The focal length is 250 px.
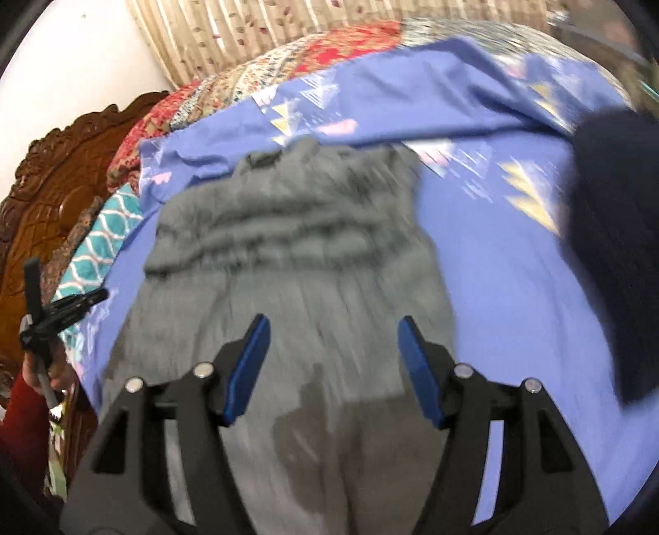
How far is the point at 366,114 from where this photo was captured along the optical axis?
1.380ft

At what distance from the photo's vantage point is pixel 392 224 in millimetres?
250

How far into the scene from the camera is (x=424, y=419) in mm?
147

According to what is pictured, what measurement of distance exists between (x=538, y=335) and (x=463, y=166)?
0.26m

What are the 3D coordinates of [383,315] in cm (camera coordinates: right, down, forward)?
(4.2, 4.5, 20.5)

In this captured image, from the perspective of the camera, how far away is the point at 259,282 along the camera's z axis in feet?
0.94

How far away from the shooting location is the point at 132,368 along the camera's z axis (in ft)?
0.85

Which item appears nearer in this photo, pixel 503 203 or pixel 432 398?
pixel 432 398

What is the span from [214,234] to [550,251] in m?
0.42

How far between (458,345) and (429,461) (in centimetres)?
10.0

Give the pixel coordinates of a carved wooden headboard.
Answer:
(50, 189)

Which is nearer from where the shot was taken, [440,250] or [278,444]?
[278,444]

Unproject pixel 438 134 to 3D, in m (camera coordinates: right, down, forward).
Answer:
(0.185, -0.222, 0.378)

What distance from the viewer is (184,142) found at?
2.006ft

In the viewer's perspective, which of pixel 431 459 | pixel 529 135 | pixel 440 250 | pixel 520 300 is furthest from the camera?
pixel 529 135

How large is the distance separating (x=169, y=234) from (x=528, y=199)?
550mm

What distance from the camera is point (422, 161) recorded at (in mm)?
365

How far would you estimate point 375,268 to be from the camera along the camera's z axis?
0.24m
